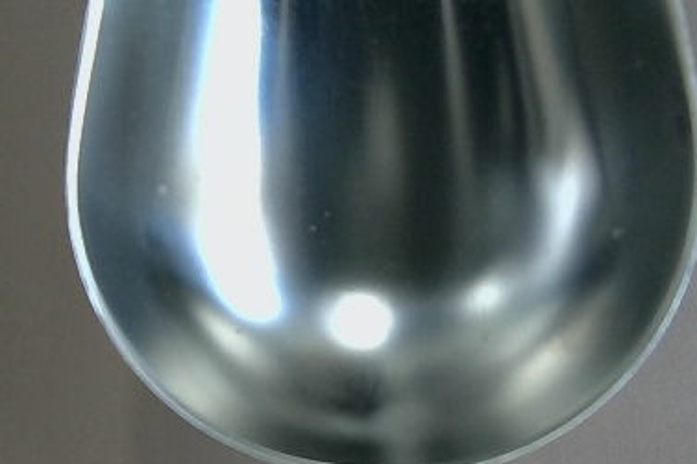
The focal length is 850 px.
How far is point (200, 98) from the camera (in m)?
0.131
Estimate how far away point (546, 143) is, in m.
0.133
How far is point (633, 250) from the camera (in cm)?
13.4
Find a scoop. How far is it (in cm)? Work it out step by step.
Location: (387, 150)
Opposite edges: (124, 354), (644, 354)
Size in the image = 644 − 124 = 520 px
Physical size ≈ 7.7 cm
Distance from the camera = focal length × physical size ÷ size in the image = 850 × 7.7 ÷ 520 = 12.6 cm
